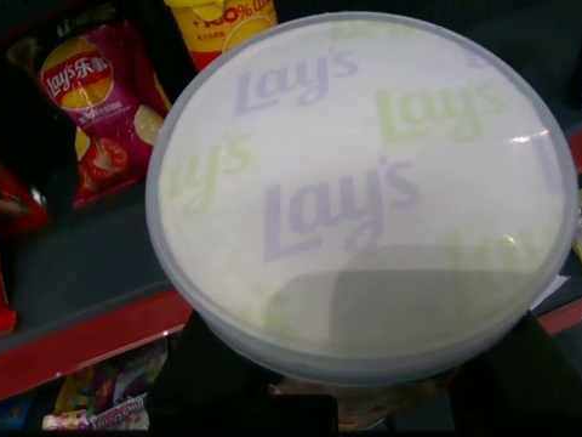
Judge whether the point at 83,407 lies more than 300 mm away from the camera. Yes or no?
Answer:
Yes.
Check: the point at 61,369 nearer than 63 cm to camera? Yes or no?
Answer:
Yes.
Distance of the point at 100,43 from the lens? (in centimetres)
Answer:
Roughly 44.3 cm.
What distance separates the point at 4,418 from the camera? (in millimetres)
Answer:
762 mm from the camera.
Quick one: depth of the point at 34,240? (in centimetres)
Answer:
The camera is 46.0 cm from the point at 34,240.
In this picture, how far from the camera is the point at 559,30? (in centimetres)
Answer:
51.2 cm, roughly.
